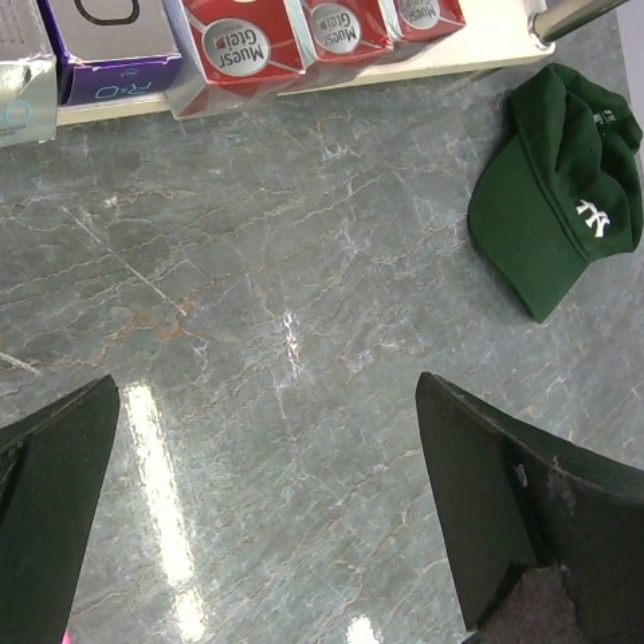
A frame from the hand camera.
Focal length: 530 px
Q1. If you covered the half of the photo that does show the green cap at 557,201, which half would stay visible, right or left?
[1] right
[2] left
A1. [2] left

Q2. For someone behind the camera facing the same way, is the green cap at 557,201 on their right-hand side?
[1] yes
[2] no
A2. [1] yes

